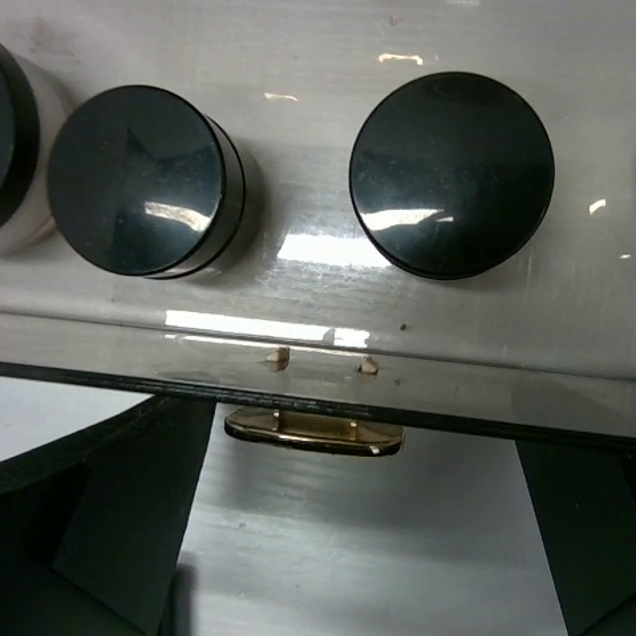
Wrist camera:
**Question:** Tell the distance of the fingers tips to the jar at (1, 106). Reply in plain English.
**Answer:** The jar at (1, 106) is 118 mm away.

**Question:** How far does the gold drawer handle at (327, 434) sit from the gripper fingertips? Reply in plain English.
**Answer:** approx 33 mm

